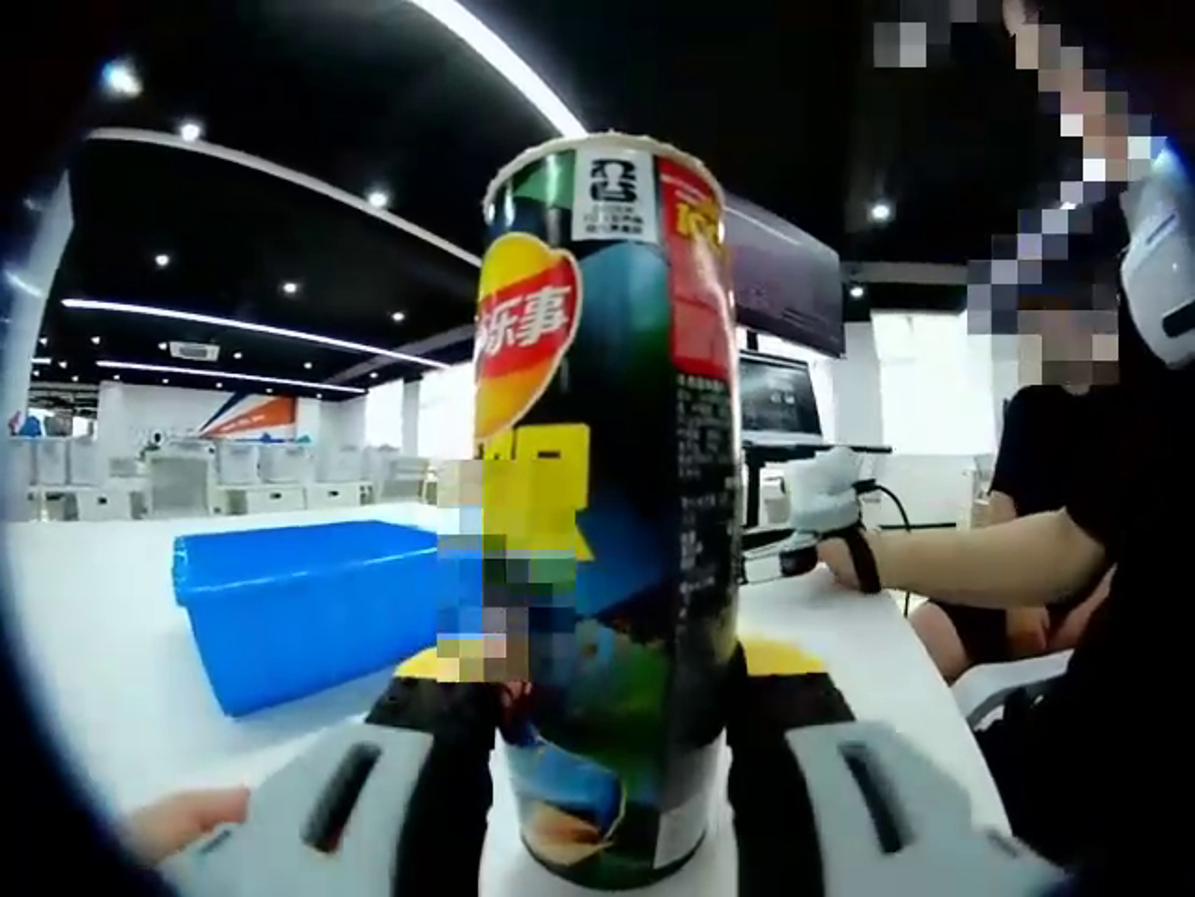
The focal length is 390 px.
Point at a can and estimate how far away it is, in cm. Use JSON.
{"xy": [604, 355], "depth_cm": 6.8}
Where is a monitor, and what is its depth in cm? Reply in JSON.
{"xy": [777, 400], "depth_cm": 93.9}
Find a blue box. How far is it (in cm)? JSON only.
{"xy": [295, 608], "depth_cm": 15.0}
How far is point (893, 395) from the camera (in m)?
3.497
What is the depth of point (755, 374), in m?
0.945
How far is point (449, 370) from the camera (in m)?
5.381
